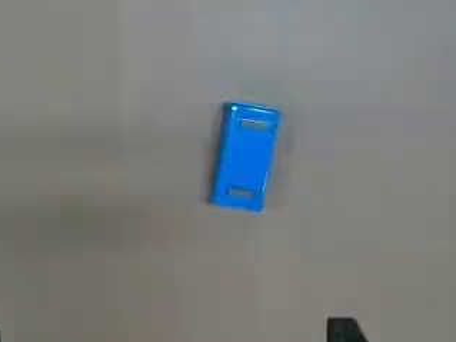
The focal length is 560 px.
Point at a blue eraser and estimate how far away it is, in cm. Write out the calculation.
Location: (249, 125)
Endpoints: (236, 206), (252, 104)
Size in pixels = sqrt((252 - 236)**2 + (206 - 104)**2) = 103 px
Real size ~ 10.7 cm
Depth = focal length * real size / size in pixels = 560 * 10.7 / 103 = 58.2 cm
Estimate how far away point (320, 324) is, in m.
0.626
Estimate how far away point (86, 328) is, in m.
0.619
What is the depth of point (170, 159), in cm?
60.2
